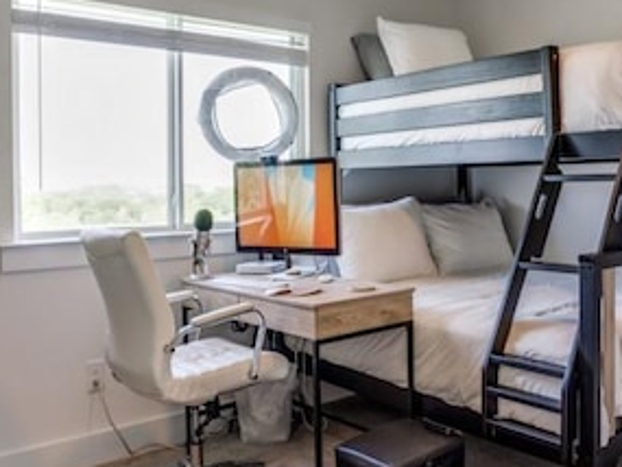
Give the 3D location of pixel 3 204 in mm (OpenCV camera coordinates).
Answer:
(-1157, -126, 2919)

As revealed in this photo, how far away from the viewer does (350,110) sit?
3.51m

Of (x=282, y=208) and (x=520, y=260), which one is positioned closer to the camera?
(x=520, y=260)

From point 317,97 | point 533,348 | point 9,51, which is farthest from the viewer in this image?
point 317,97

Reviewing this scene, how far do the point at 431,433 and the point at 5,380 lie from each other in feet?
5.55

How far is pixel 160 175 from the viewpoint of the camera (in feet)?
11.0

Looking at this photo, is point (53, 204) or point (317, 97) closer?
point (53, 204)

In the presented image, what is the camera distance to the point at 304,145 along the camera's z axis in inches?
145

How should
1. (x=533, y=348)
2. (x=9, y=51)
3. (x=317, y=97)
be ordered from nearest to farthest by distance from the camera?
1. (x=533, y=348)
2. (x=9, y=51)
3. (x=317, y=97)

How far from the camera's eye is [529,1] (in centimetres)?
371

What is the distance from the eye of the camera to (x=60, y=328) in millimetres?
3064

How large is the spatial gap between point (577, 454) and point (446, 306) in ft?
2.76

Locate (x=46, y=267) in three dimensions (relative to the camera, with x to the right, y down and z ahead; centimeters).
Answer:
(-103, 13, 301)

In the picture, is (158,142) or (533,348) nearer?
(533,348)

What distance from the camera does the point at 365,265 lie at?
3297 millimetres

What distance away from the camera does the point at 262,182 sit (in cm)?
318

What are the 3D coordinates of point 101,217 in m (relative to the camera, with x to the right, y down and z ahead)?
(-0.88, -0.08, 3.20)

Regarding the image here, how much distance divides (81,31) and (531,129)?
194 centimetres

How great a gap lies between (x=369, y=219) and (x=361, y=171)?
1.77 feet

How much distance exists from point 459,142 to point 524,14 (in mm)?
1441

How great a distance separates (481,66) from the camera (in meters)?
2.67

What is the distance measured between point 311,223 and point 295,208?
110 mm

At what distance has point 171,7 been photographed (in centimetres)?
321
